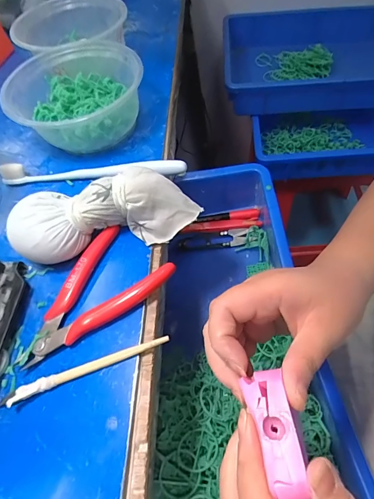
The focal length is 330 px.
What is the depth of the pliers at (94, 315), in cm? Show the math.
Edges: (22, 369), (175, 265)
Actual size across the view ≈ 14.4 cm
Apparent size = sqrt((175 - 22)^2 + (369 - 265)^2) = 185 px
Depth = focal length * actual size / apparent size = 330 * 14.4 / 185 = 25.7 cm
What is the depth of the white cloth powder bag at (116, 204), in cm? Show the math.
Edges: (8, 241), (199, 205)
Actual size across the view ≈ 16.3 cm
Apparent size = sqrt((199 - 8)^2 + (241 - 205)^2) = 194 px
Depth = focal length * actual size / apparent size = 330 * 16.3 / 194 = 27.7 cm
